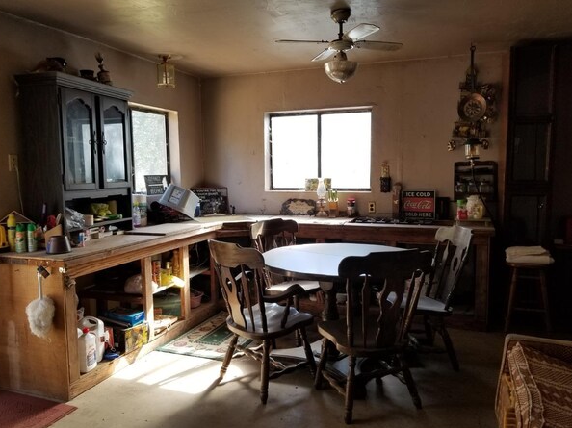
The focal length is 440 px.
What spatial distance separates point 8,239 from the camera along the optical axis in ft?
9.02

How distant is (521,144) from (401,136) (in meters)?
1.07

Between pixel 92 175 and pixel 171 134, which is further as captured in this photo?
pixel 171 134

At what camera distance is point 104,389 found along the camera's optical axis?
2.78m

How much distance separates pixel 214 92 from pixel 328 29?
2028 mm

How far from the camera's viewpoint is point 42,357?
2.64 metres

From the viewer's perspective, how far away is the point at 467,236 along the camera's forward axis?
9.89ft

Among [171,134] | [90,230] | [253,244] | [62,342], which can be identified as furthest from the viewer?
[171,134]

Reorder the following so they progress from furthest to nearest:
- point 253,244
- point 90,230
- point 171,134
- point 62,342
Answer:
point 171,134
point 253,244
point 90,230
point 62,342

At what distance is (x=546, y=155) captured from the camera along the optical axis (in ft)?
12.6

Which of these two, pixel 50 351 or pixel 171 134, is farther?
pixel 171 134

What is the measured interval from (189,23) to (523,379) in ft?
9.74

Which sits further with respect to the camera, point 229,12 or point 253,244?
point 253,244

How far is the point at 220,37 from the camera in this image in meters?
3.54

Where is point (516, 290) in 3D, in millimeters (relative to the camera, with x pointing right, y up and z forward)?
(1981, -662, 3820)

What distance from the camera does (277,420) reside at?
2.39 metres

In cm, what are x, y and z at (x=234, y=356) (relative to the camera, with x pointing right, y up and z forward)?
(-37, -103, 318)

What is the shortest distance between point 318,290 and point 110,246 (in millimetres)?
1639

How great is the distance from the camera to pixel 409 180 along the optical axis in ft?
14.5

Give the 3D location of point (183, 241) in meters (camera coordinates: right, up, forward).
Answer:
(-0.86, -0.23, 3.68)

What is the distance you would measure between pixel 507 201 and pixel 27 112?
3842 mm

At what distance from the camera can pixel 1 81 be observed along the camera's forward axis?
2836 millimetres

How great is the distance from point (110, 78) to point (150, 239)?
1392 mm
